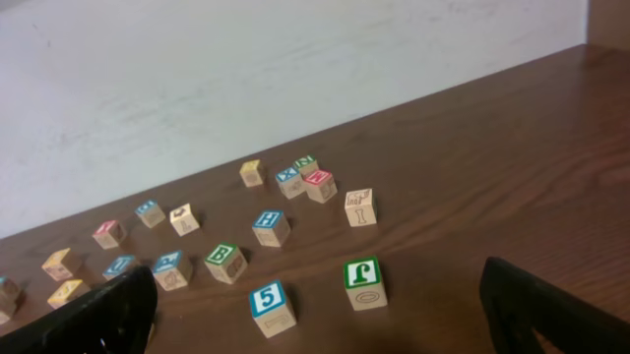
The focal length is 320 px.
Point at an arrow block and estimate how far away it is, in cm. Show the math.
Pixel: (184, 222)
Endpoints: (178, 209), (189, 232)
Size in pixels = √((189 − 178)² + (232 − 209)²) = 25 px
True size ≈ 3.7 cm
Distance from the camera = focal length × true size / size in pixels = 320 × 3.7 / 25 = 47.4 cm
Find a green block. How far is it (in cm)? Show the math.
Pixel: (361, 270)
Endpoints: (345, 275), (379, 268)
Size in pixels = √((379 − 345)² + (275 − 268)²) = 35 px
True size ≈ 3.0 cm
Distance from the camera = focal length × true size / size in pixels = 320 × 3.0 / 35 = 27.4 cm
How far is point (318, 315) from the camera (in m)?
0.28
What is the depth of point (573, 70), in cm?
52.6
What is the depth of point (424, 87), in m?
0.61
